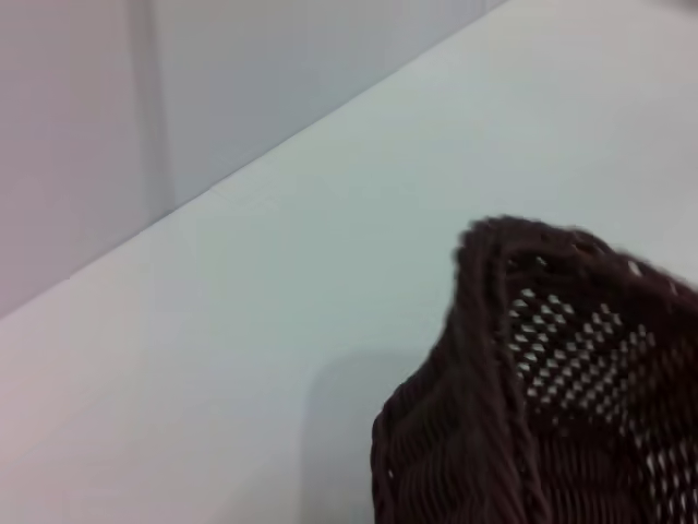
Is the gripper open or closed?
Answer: Can't tell, no gripper is clearly visible
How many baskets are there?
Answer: One
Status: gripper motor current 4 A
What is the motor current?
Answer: The gripper motor current is 4 A.
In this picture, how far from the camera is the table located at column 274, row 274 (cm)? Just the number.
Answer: 42.3
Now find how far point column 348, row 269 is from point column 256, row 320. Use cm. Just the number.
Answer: 7.1
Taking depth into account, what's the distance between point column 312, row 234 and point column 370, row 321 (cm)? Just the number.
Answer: 8.0
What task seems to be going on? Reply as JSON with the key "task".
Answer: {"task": "unclear; possibly moving something to or from a dark woven basket"}
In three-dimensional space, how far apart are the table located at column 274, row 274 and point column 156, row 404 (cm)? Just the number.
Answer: 11.0
